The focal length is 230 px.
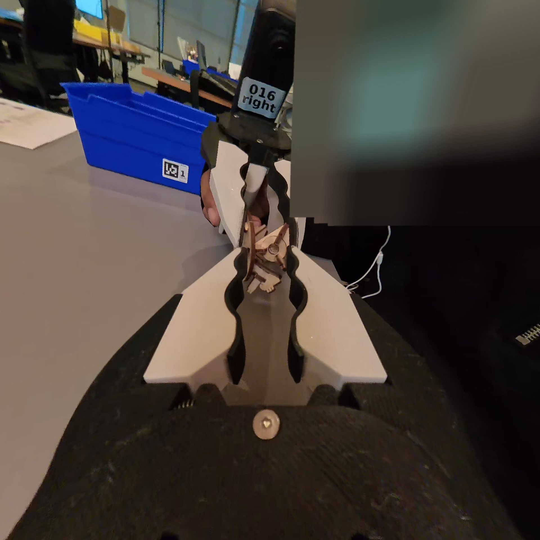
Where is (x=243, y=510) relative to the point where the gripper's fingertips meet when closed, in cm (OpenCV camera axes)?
(-0.5, 5.6, -11.4)

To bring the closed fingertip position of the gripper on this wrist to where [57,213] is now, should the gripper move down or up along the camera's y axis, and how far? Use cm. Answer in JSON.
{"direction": "up", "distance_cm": 5.0}

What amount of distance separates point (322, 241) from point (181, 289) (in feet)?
0.737

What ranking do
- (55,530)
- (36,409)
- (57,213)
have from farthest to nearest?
(57,213), (36,409), (55,530)

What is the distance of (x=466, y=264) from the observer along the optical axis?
192 mm

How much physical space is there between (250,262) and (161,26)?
7144 mm

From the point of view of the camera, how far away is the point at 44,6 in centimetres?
129.1

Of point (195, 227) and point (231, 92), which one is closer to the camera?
point (195, 227)

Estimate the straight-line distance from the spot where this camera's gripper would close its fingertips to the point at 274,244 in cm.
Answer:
0.4

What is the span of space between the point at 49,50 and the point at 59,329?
2315 millimetres

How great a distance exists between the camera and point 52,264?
0.206 meters

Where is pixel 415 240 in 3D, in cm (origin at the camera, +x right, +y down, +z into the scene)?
(15.6, -3.2, 24.3)

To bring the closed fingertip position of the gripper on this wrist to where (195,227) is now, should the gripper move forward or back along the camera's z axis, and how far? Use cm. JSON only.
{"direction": "forward", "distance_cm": 17.3}

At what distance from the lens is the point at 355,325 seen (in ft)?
0.261

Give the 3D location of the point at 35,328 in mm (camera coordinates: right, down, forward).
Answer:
(-168, 42, 162)

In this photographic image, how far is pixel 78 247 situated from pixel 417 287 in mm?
352

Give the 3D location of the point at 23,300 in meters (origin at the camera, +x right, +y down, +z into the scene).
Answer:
(-0.190, 0.023, 0.174)

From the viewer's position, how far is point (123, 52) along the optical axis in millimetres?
3039

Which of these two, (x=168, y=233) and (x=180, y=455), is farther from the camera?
(x=168, y=233)

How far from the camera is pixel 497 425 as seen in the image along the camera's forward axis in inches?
6.49

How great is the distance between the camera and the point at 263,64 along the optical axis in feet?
0.603

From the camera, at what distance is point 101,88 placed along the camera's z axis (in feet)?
1.208

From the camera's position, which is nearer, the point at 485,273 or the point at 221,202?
the point at 221,202

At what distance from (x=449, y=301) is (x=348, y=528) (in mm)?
223

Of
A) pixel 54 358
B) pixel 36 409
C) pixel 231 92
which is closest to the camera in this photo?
pixel 36 409

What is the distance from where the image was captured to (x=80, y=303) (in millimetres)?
186

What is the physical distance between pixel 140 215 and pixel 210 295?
0.276 metres
